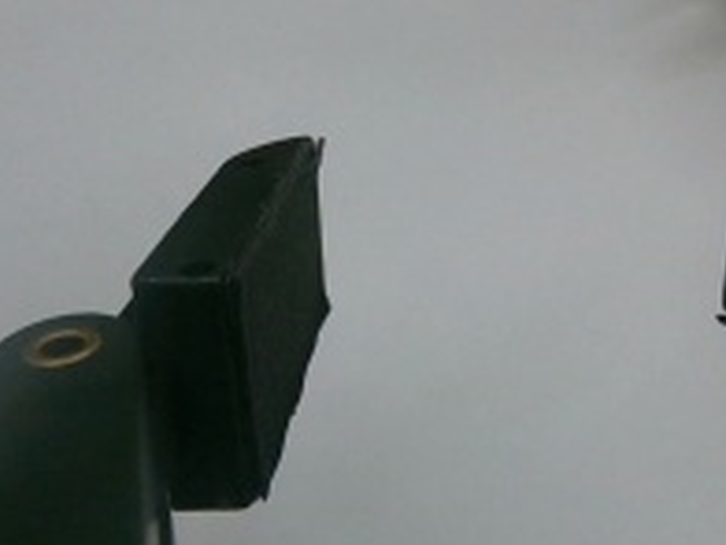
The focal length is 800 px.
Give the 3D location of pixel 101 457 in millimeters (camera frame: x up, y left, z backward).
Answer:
(-14, 19, -64)

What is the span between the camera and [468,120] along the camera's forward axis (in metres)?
0.329

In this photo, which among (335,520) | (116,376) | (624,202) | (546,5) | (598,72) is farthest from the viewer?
(546,5)

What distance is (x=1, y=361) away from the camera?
0.077 m

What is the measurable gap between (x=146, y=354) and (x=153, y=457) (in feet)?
0.050

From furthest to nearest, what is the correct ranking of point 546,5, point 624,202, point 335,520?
point 546,5 → point 624,202 → point 335,520

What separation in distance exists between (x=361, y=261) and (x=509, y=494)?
0.093 metres

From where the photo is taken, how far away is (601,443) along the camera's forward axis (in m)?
0.236

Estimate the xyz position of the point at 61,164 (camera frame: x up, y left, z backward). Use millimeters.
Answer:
(38, 103, -292)

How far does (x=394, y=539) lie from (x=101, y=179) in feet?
0.523

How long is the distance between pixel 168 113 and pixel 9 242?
0.258ft

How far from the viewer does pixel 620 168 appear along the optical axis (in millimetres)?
318

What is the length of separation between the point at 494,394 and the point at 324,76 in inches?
6.44

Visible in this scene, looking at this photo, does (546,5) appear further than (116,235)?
Yes

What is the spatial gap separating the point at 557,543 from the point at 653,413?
5.6cm

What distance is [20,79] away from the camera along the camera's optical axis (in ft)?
1.049

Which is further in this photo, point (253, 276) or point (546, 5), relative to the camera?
point (546, 5)

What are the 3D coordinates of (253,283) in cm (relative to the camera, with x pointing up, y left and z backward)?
(-0.1, 1.0, -8.2)

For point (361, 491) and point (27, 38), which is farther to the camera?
point (27, 38)

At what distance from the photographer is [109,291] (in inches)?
9.98

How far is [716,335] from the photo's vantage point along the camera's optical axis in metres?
0.265

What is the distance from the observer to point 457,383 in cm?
24.6

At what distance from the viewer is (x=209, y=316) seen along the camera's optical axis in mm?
78
